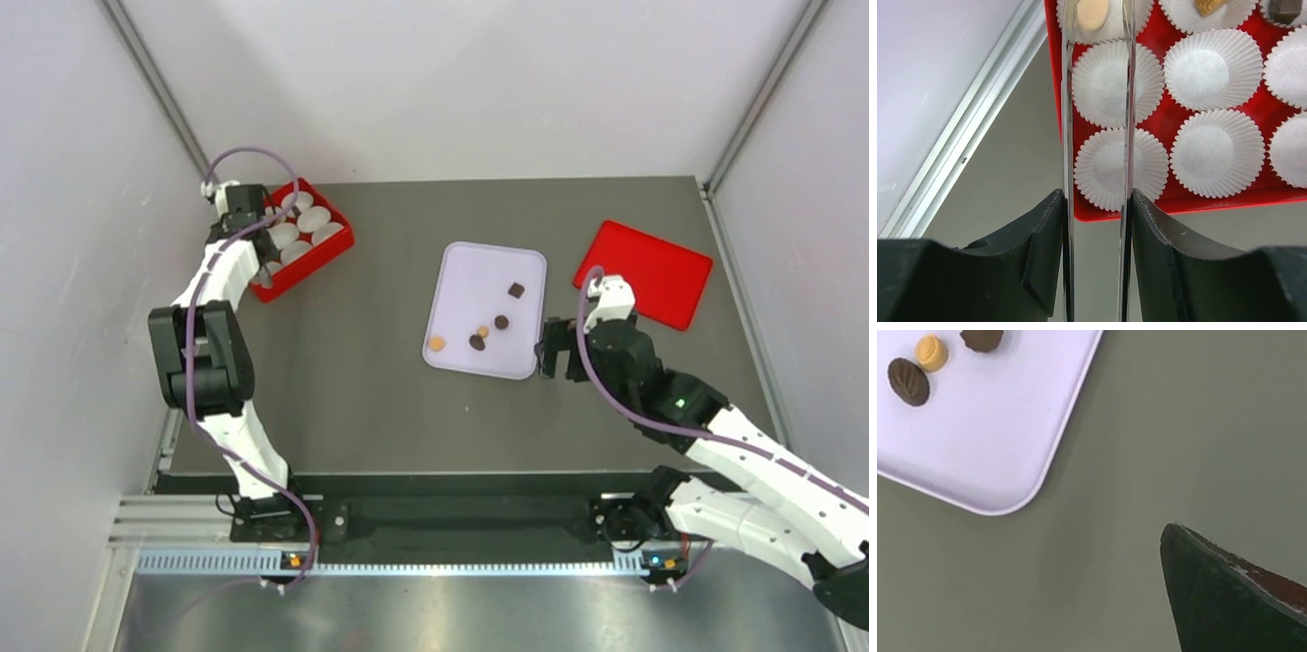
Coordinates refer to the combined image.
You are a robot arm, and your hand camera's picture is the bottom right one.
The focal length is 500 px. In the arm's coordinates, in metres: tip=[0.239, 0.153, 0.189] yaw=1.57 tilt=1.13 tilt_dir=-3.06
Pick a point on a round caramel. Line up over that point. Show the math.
Round caramel: pixel (932, 353)
Spot straight below the gripper: (1061, 566)
Gap right in the image ≈ -0.086 m
Gap up in the image ≈ 0.146 m
Image right, in the arm's axes = (cos(yaw), sin(yaw)) = (cos(1.57), sin(1.57)) = (0.001, 1.000)
Image up, in the arm's axes = (-sin(yaw), cos(yaw)) = (-1.000, 0.001)
Move = gap right × image right + gap up × image up = -0.086 × (0.001, 1.000) + 0.146 × (-1.000, 0.001) = (-0.146, -0.086) m
New position = tip + move = (0.239, 0.153) + (-0.146, -0.086) = (0.093, 0.067) m
Length of the move = √((-0.146)² + (-0.086)²) = 0.169 m
Lined up before the move (within 0.02 m)? 0.169 ≥ 0.02, so no
